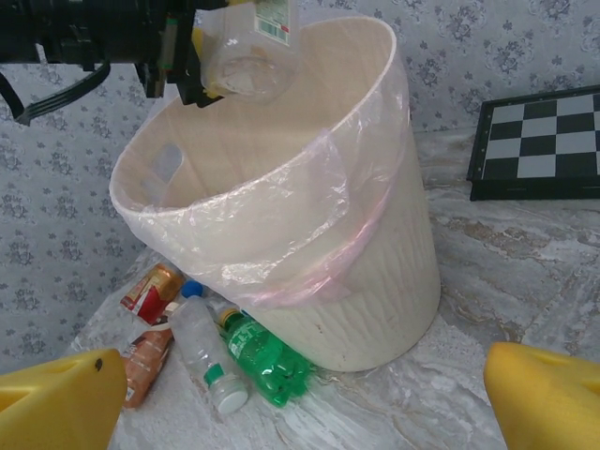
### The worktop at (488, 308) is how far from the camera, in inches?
~15.9 inches

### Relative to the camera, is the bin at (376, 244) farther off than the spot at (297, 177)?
yes

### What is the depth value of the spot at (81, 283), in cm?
~75.4 centimeters

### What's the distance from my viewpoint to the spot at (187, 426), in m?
~0.467 meters

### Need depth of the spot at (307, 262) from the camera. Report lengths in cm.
~24.9 centimeters

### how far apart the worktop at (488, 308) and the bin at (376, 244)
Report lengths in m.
~0.210 meters

